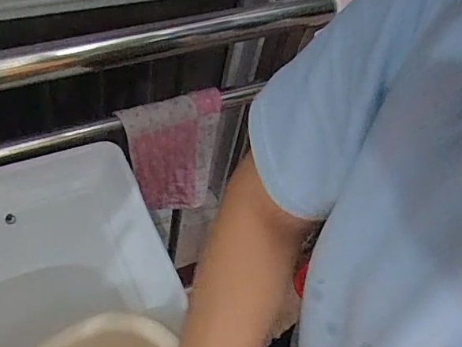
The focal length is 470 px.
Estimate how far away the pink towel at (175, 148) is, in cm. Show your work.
Endpoints: (179, 95), (179, 208)
Real span: about 20.4 cm
Span in pixels = 208 - 95 = 113 px
Depth = focal length * real span / span in pixels = 470 * 20.4 / 113 = 84.8 cm
